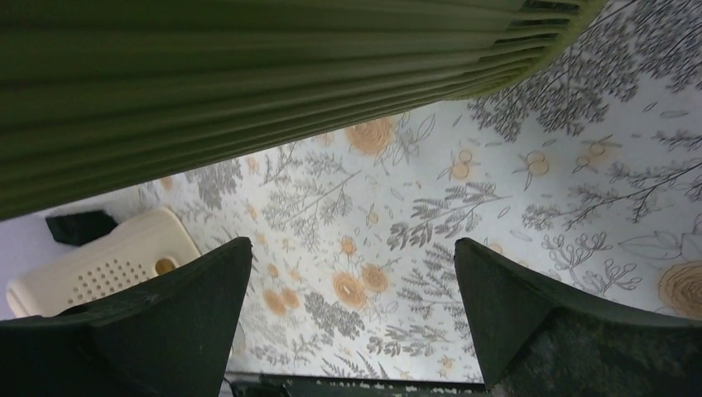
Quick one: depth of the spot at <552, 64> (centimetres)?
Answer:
18.4cm
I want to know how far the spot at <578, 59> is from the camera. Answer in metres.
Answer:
0.177m
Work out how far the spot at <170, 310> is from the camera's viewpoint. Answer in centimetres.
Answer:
8.6cm
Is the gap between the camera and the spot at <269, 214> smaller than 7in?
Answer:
no
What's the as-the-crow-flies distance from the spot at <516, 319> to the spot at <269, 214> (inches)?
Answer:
12.8in
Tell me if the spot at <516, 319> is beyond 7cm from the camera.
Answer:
yes
